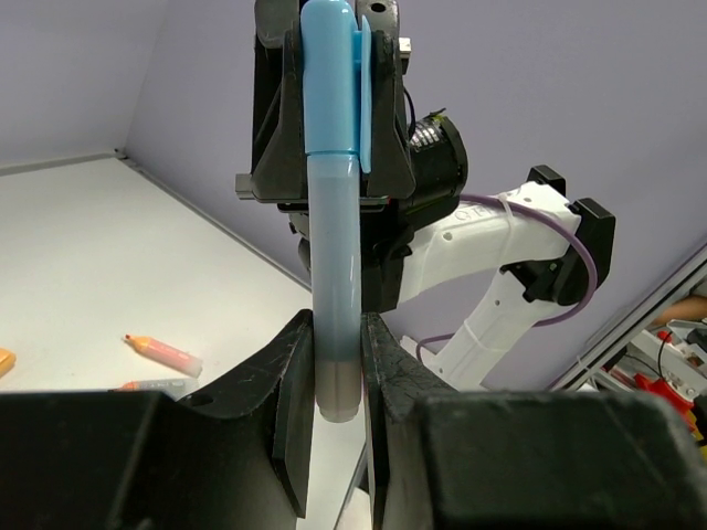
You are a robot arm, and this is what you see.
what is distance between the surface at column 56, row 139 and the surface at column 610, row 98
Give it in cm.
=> 94.3 centimeters.
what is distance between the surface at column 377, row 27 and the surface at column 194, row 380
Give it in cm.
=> 48.9 centimeters.
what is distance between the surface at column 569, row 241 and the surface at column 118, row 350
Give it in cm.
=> 53.1 centimeters.
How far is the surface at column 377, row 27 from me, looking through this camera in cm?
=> 20.6 centimeters.
